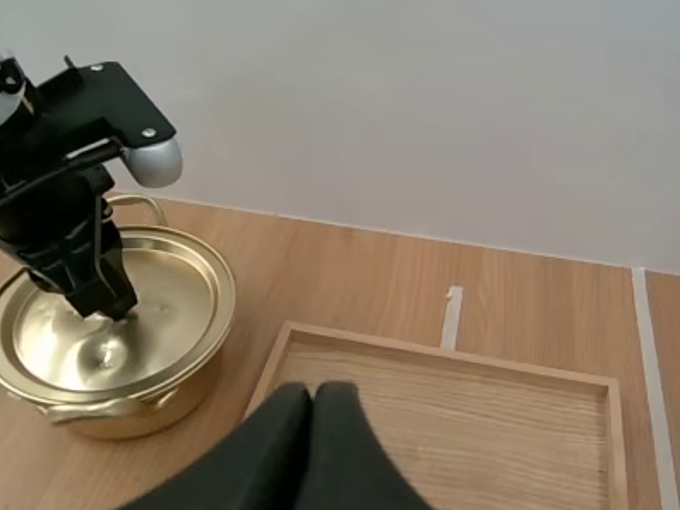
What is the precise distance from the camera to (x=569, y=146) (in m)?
0.532

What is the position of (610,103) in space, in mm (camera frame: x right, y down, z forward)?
(211, -118, 497)

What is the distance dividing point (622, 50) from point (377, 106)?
0.197m

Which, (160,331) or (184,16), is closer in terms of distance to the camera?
(160,331)

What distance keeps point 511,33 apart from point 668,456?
32.9 centimetres

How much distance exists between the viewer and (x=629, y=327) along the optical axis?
0.548 meters

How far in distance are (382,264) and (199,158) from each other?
0.202 meters

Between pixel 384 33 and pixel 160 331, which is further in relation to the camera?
pixel 384 33

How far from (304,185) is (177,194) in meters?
0.139

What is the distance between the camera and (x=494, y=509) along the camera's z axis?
1.416 ft

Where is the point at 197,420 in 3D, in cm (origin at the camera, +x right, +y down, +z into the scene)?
(-10.3, 12.1, 49.9)

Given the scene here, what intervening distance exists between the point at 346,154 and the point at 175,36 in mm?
174

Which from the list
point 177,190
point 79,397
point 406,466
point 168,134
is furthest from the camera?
point 177,190

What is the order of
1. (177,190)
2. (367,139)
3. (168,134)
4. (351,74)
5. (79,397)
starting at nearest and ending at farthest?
(168,134) < (79,397) < (351,74) < (367,139) < (177,190)

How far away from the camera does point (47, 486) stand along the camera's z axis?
465 millimetres

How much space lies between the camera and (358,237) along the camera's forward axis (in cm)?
64.1

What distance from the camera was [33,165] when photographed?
359 mm

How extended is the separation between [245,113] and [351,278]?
174mm

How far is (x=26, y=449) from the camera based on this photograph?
487 mm

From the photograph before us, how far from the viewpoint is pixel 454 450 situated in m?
0.463

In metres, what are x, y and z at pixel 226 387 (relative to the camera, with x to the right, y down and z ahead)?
(-0.085, 0.101, 0.520)

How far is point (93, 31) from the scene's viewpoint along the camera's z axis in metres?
0.573

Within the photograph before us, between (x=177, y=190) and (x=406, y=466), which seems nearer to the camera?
(x=406, y=466)
